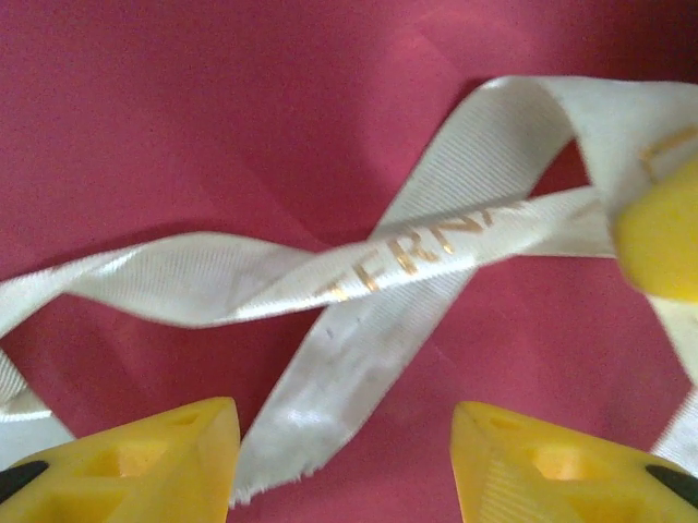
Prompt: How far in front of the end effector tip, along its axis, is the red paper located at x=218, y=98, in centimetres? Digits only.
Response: 4.3

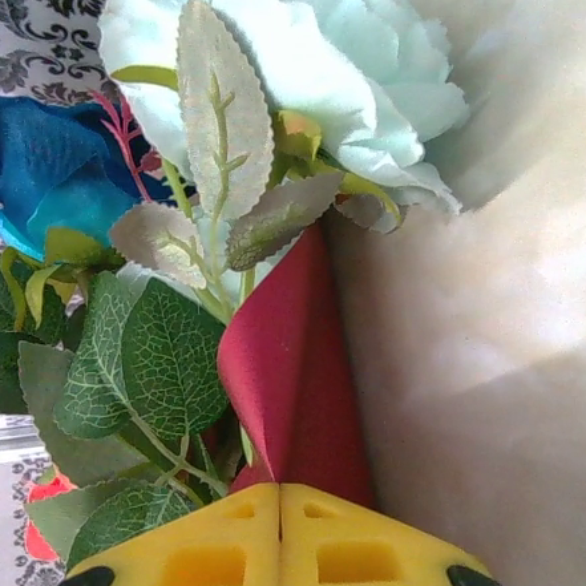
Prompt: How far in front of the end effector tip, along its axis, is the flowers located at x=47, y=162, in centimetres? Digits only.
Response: 7.0

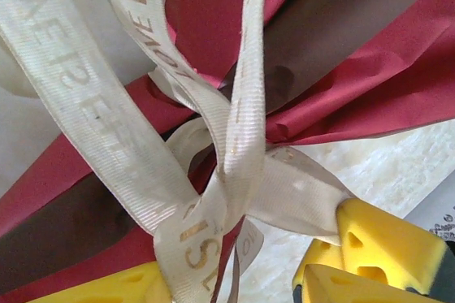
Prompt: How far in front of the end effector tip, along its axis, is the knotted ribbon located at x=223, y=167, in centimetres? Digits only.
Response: 0.9

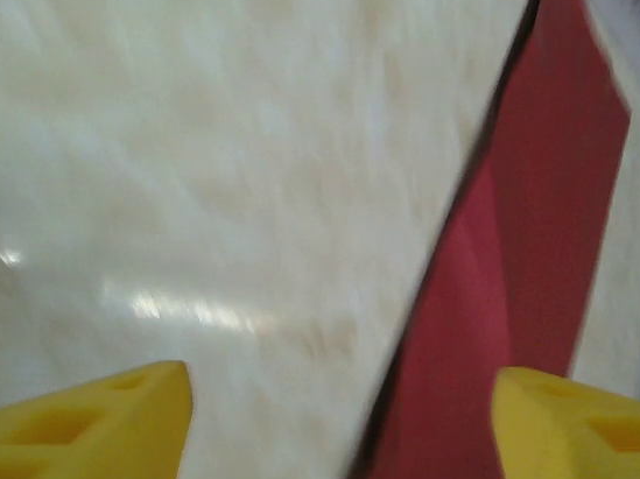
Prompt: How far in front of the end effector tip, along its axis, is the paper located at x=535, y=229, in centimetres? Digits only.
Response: 32.6

